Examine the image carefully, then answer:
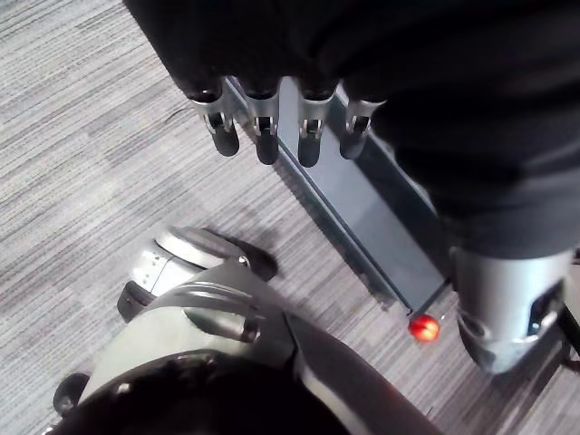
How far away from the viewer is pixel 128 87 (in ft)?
1.794

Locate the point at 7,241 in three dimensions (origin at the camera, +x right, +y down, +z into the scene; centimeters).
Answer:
(-52.1, 2.7, 48.5)

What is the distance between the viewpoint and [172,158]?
0.556 m

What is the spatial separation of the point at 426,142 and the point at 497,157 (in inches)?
0.59

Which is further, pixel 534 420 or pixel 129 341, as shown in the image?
pixel 534 420

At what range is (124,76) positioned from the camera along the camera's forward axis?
1.792 feet

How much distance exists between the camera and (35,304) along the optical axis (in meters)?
0.488

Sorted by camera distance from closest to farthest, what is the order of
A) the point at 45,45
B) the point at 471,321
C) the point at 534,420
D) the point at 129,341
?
the point at 471,321, the point at 129,341, the point at 45,45, the point at 534,420

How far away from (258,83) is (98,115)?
0.599 meters

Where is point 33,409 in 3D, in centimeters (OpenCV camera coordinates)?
(-46.7, 32.1, 47.0)

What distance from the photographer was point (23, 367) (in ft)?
1.553

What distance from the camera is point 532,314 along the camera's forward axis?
85mm

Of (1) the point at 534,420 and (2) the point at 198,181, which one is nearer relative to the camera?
(2) the point at 198,181

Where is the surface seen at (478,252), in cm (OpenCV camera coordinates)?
(5.2, 0.8, 8.0)

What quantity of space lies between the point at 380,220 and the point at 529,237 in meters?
0.436

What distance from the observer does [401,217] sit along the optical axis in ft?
1.661

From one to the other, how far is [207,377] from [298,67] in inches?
5.04

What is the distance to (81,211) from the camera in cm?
51.6

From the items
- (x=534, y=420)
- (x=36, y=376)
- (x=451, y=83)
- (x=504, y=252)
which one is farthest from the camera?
(x=534, y=420)

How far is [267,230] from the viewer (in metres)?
0.586

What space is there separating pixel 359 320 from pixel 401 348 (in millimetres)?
122

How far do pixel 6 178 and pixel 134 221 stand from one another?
0.750ft

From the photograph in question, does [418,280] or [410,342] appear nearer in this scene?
[418,280]
